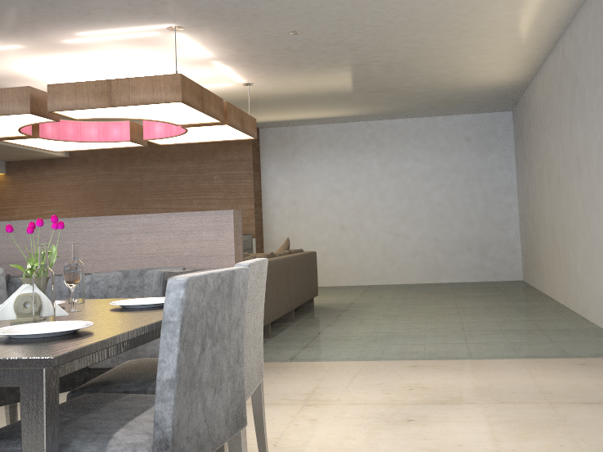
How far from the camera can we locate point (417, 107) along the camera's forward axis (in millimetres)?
9978

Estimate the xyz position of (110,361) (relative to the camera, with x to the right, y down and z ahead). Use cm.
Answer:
(-107, 75, 411)

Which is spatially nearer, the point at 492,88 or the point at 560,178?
the point at 560,178

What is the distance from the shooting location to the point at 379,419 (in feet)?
10.6

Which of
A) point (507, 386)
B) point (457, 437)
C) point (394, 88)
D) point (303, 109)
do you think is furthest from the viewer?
point (303, 109)

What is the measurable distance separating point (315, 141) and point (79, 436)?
9.91 metres

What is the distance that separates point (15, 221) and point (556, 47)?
16.3 ft

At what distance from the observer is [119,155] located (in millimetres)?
11243

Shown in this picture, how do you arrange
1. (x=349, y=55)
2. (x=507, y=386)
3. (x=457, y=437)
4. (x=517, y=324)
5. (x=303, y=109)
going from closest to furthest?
(x=457, y=437) < (x=507, y=386) < (x=517, y=324) < (x=349, y=55) < (x=303, y=109)

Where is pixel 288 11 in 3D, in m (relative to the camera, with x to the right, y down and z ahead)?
(-0.10, -1.62, 5.35)

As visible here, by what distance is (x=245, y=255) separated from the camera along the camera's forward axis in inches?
238

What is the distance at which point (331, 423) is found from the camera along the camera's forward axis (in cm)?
321

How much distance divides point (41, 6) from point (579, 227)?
466 centimetres

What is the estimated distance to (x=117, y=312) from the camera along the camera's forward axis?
2.04 meters

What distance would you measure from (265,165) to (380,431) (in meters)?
8.51

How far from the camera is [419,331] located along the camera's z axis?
233 inches

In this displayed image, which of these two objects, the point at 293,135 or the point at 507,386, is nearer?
the point at 507,386

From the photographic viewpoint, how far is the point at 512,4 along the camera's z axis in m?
5.41

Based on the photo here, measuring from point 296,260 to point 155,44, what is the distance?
2.38 metres

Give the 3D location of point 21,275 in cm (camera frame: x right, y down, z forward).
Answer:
(-192, 34, 501)

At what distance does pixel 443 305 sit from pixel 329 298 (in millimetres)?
1845

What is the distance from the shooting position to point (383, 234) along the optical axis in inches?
433

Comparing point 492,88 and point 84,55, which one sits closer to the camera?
point 84,55
